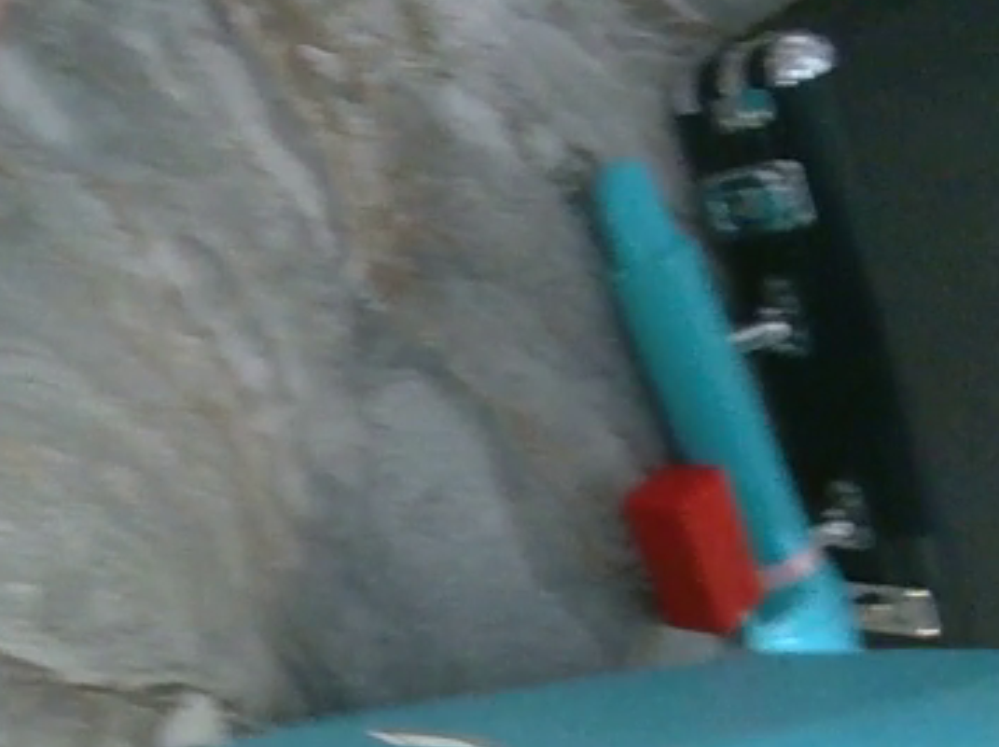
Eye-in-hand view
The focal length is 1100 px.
Query: To bring the black case near column 938, row 236 to the blue tube, is the motion to the right or to the left in the image?
Result: left
Query: The small red block near column 692, row 546 narrower than 3 cm?
Result: No.
Query: In the image, to move the blue tube to the small red block near column 692, row 546, is the direction down or up?
Result: down
Query: Determine if the small red block near column 692, row 546 sits right or left of the black case near column 938, row 236 in the picture.
Result: left
Query: Considering only the image's vertical axis, to reach the blue tube, which way does the black case near column 938, row 236 need to move?
Result: down
